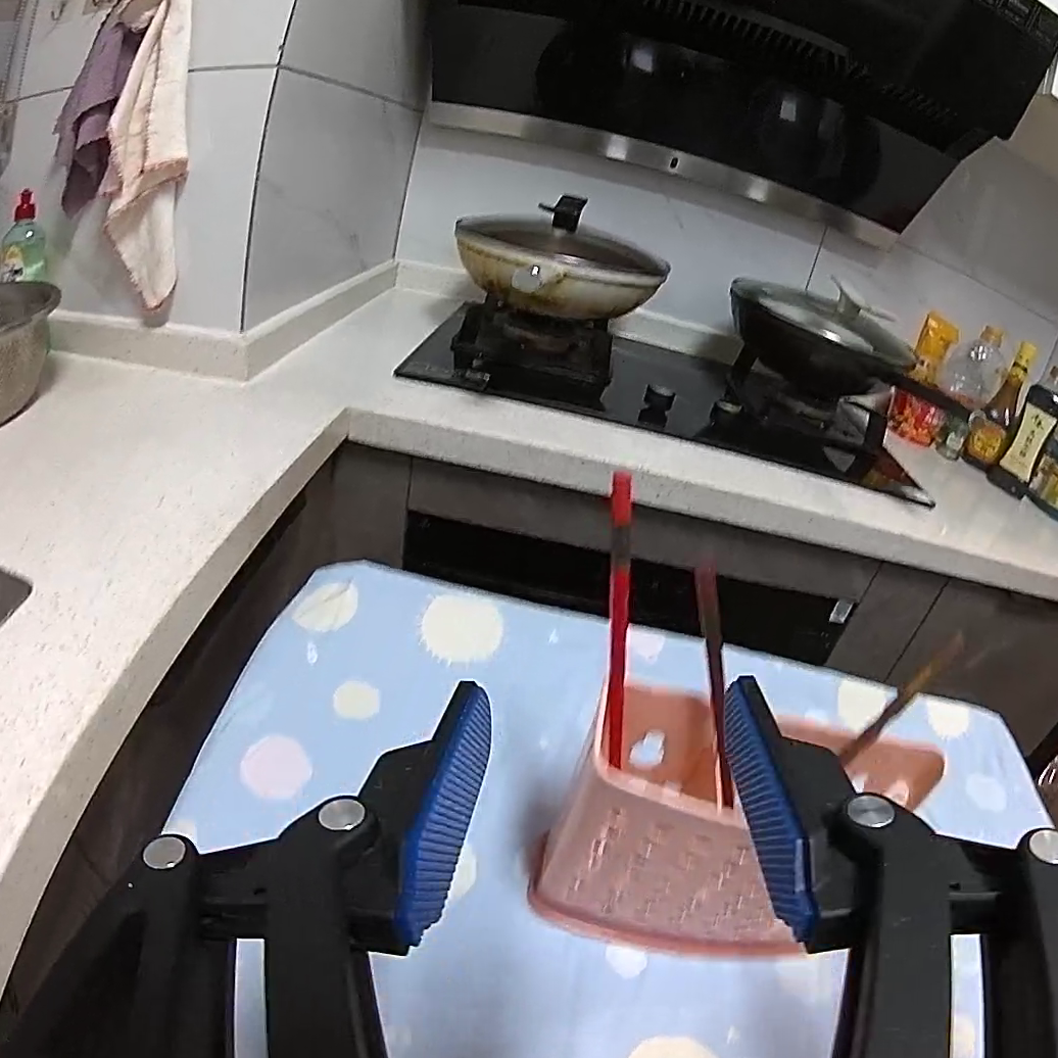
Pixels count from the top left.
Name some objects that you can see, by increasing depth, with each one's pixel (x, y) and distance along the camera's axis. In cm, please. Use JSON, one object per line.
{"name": "pink plastic basket", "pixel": [645, 851], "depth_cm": 24.9}
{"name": "red chopstick", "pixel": [621, 497], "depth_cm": 25.8}
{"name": "black wok", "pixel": [825, 348], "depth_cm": 81.7}
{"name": "black gas stove", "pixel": [587, 369], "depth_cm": 87.4}

